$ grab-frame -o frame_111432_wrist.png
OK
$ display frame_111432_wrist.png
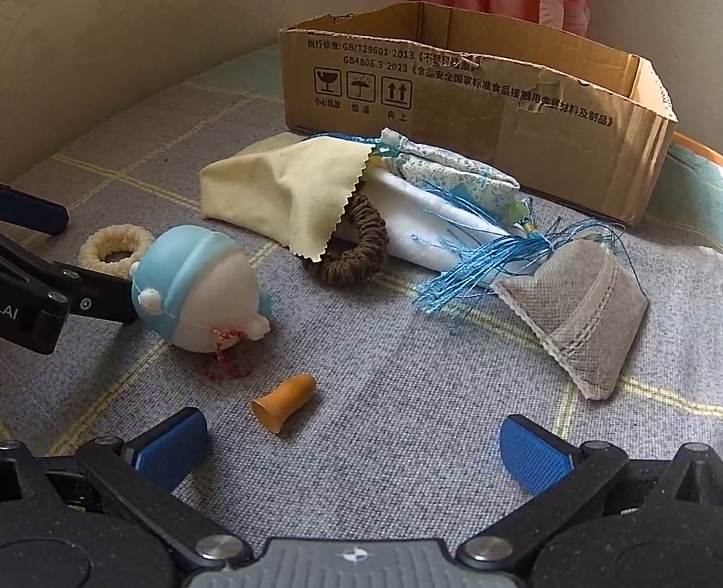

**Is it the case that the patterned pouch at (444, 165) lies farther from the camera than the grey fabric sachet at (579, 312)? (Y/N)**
Y

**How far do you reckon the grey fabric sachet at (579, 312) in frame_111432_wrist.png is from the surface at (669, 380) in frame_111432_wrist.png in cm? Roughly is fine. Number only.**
6

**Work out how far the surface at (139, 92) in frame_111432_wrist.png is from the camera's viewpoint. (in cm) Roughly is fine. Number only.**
39

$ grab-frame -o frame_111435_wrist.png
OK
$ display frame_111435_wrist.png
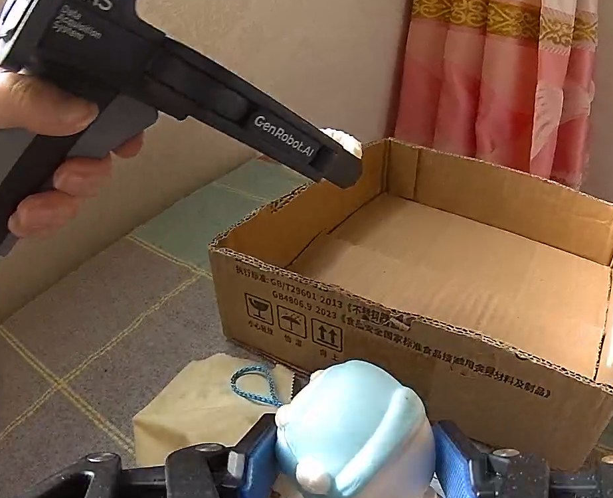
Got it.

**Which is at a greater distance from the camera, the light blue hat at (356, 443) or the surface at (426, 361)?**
surface at (426, 361)

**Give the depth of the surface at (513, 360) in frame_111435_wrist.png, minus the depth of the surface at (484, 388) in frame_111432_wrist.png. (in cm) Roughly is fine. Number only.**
5

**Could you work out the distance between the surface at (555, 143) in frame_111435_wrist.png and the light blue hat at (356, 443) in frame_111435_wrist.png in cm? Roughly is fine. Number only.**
86

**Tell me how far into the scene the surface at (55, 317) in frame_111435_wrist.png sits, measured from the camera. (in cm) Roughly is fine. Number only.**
37

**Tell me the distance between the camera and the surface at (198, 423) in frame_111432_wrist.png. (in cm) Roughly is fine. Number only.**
13

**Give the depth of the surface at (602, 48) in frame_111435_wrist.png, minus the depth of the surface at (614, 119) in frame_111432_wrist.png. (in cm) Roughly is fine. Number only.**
73

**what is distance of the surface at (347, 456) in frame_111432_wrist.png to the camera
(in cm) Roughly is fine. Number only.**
14

